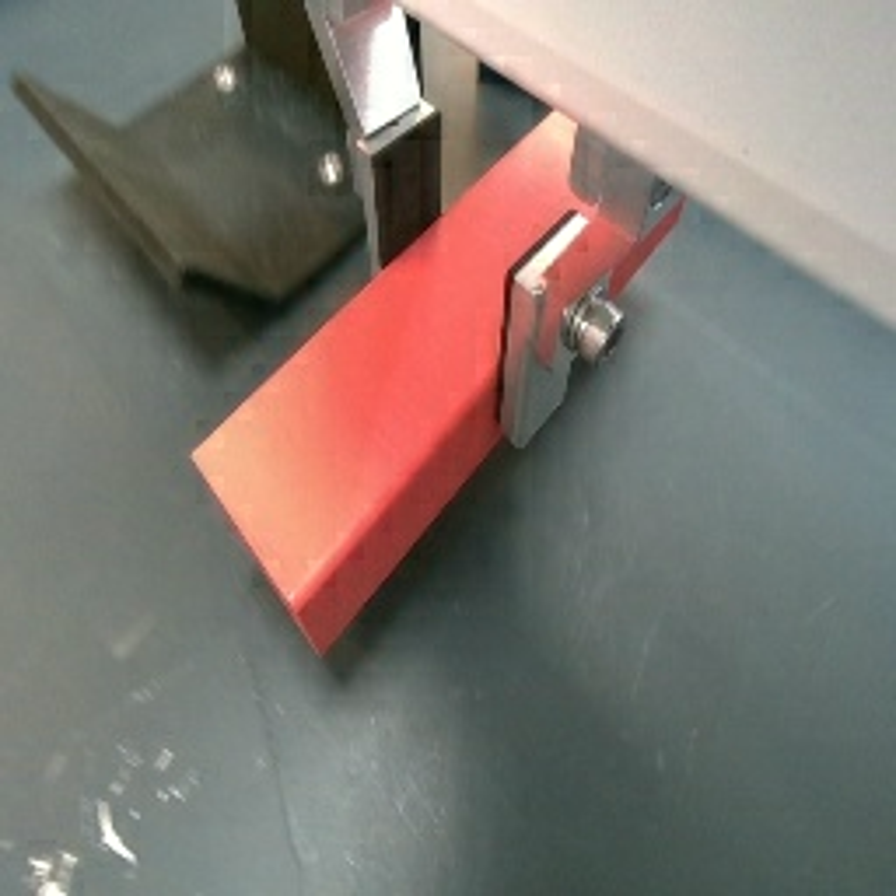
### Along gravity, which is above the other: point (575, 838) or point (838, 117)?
It's point (838, 117).

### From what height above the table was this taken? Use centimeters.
It's 14.7 centimetres up.

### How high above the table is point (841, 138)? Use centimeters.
Its height is 11.3 centimetres.

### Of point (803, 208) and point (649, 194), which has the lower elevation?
Point (649, 194) is lower.

